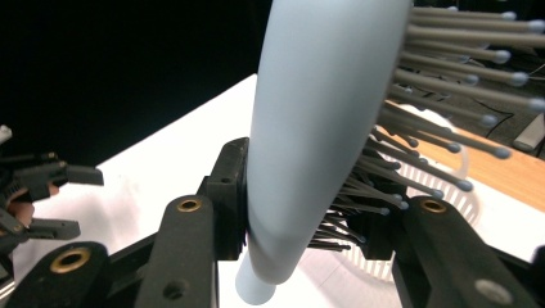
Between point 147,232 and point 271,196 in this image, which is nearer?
point 271,196

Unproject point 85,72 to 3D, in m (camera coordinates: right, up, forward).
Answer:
(-0.579, 0.253, 0.860)

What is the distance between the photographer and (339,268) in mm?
288

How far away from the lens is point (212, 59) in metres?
1.221

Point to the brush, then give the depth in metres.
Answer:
[315, 128], 0.054 metres

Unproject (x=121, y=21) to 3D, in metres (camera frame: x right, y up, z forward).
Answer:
(-0.478, 0.422, 0.881)

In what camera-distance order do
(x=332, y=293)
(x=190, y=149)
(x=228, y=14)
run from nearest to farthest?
(x=332, y=293) < (x=190, y=149) < (x=228, y=14)

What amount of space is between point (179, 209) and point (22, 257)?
1.461ft

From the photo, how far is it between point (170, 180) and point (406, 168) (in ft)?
1.065

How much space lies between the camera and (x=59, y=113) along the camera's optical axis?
856 mm

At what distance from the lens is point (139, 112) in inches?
41.59

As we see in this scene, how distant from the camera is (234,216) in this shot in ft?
0.258

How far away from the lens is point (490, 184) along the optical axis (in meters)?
0.340

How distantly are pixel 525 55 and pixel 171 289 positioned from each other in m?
2.040

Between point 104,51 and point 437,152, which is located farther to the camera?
point 104,51

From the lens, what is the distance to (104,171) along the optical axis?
1.533 ft

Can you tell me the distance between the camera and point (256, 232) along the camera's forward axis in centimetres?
8.2

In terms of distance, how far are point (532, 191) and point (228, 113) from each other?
0.450m
